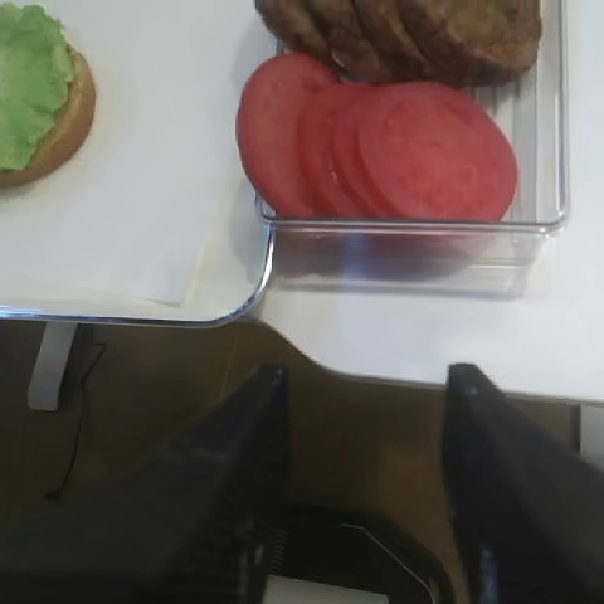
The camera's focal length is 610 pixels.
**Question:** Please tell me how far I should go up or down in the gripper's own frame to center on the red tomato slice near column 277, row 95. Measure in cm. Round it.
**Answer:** Up by 5 cm.

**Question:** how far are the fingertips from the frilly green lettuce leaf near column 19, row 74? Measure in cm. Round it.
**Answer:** Approximately 32 cm.

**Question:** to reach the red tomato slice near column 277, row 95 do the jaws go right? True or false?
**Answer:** False.

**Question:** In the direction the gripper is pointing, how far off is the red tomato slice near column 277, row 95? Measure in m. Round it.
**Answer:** Approximately 0.18 m.

